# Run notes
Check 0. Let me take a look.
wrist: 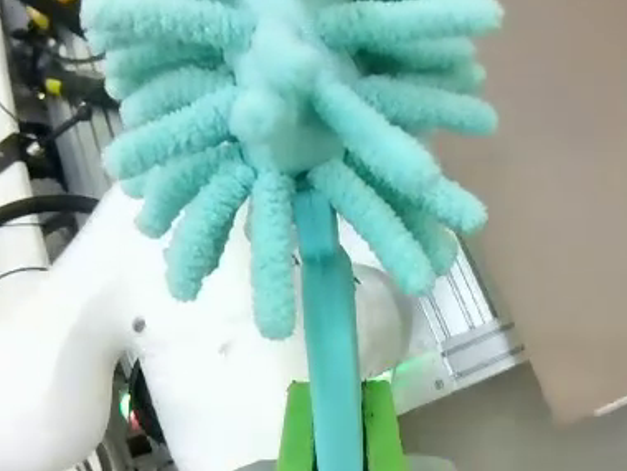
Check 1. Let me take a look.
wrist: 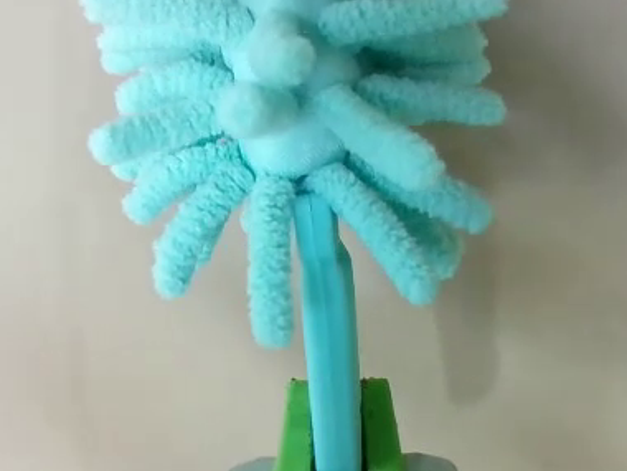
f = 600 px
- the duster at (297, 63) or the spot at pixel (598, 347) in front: The duster at (297, 63)
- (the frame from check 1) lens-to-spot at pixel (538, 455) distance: 200 millimetres
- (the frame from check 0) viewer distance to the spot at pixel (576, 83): 523 millimetres
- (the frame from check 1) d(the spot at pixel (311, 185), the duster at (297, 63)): 22 millimetres
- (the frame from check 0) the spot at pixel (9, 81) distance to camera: 844 millimetres
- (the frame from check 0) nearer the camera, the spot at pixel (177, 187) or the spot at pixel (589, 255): The spot at pixel (177, 187)
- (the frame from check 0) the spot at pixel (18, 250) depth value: 770 millimetres
